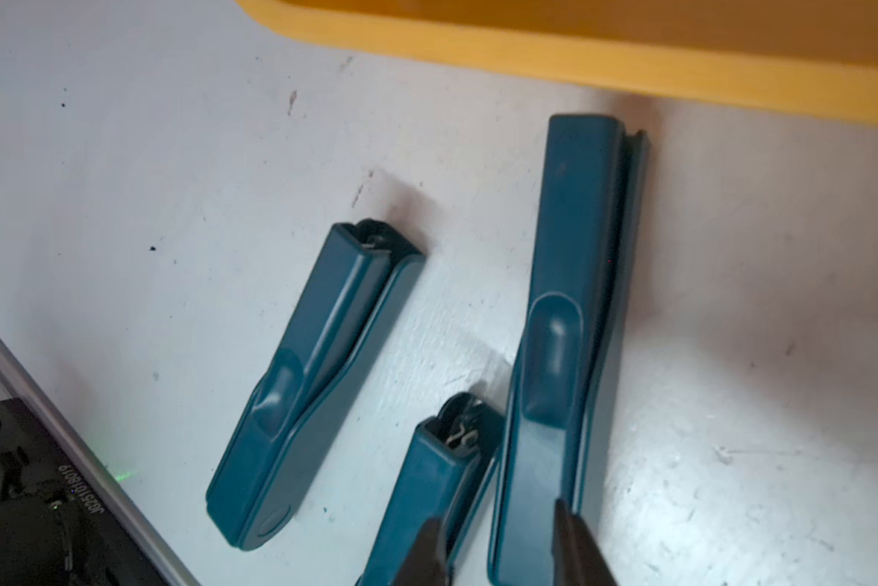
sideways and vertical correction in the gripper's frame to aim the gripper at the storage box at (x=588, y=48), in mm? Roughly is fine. 14 mm right, 78 mm up
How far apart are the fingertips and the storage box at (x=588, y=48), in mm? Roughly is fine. 90 mm
